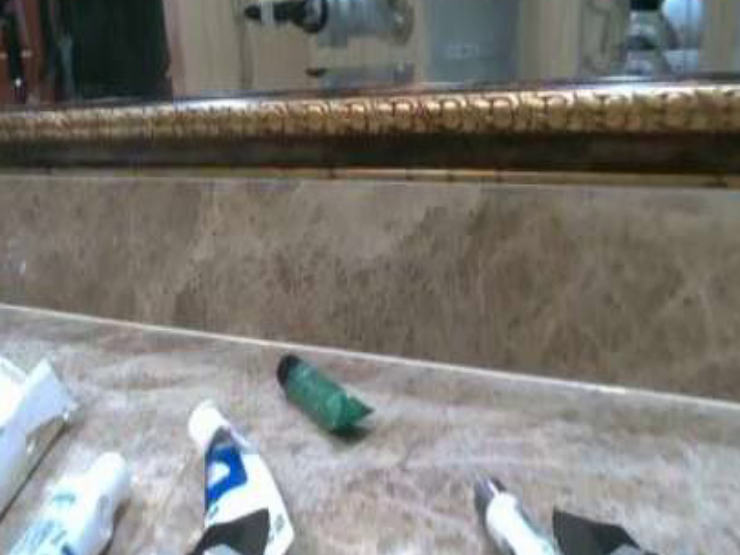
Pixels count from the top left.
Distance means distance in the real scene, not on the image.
What's the distance between the point at (x=311, y=488) and the point at (x=335, y=548)? No need to be exact. Say it as you would aloud. Five centimetres
Which is the more distant of the point at (x=41, y=552) and the point at (x=311, y=488)? The point at (x=311, y=488)
Guess how far the point at (x=613, y=240) is from the lens. No need to be exact. Say it as you would aloud. Forty-four centimetres
Next: depth of the point at (x=412, y=229) minus depth of the point at (x=335, y=548). No need to be exact. Say it as you would aloud. Fifteen centimetres
Estimate the distance between the camera and the point at (x=711, y=455). No need to be exact. Say it as you would aloud. Thirty-nine centimetres
What is the Euclidean distance between the point at (x=41, y=552) and the point at (x=613, y=240)? No need to be exact. Say it as you would aloud. Forty-one centimetres
Quick one: depth of the point at (x=556, y=163)? No need to be exact. Say it as you would aloud. Forty-five centimetres
